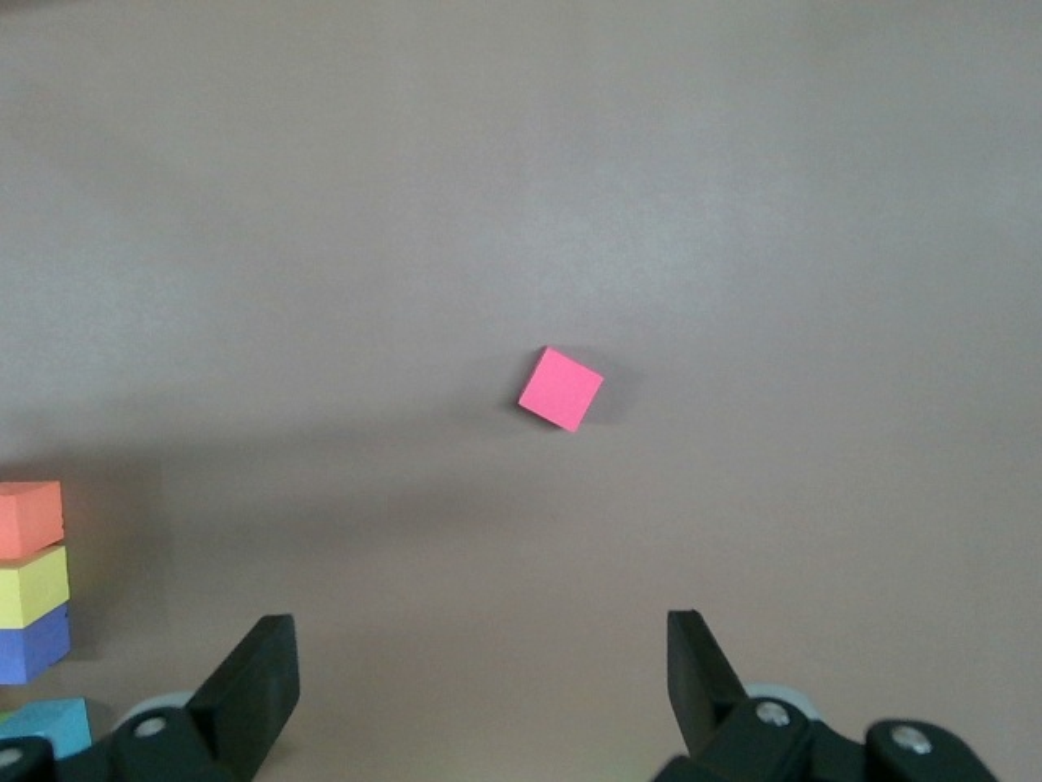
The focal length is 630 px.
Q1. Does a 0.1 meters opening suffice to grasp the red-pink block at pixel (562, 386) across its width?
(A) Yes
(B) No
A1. A

